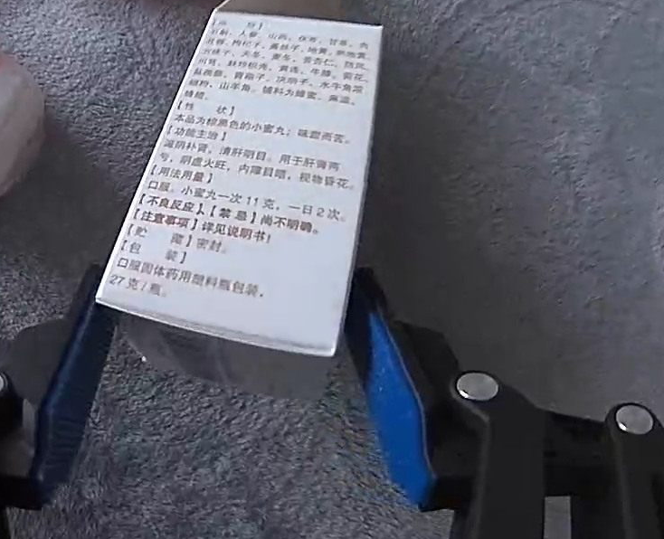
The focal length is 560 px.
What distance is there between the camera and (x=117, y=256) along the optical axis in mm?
105

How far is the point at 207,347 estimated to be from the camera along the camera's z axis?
0.359 feet

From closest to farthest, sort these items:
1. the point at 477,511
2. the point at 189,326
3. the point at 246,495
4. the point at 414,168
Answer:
the point at 477,511 < the point at 189,326 < the point at 246,495 < the point at 414,168

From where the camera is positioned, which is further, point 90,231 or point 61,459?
point 90,231

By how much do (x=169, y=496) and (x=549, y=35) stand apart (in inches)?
9.03

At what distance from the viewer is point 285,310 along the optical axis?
0.336ft

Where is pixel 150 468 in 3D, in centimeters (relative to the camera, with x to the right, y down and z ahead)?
(-5.6, 6.9, 17.0)

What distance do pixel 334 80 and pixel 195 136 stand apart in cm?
3.5

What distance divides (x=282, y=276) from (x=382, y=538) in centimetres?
12.2

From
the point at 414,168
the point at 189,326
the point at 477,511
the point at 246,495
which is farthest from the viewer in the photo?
the point at 414,168

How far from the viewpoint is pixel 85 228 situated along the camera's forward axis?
0.176 metres

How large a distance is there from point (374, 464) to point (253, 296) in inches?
4.07

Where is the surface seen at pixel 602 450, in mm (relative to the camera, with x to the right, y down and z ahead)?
(45, 32, 80)

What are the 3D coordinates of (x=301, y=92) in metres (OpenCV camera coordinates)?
(-0.007, -0.041, 0.124)

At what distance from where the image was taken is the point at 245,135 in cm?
11.9

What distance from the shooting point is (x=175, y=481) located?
17.1 centimetres

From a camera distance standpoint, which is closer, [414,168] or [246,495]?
[246,495]

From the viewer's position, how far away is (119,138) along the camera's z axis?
0.594 ft

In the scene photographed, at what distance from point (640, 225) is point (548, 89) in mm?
68

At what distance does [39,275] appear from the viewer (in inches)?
6.75

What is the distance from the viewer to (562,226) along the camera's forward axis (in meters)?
0.201

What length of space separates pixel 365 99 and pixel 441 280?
86 mm

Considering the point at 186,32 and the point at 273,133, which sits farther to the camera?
the point at 186,32
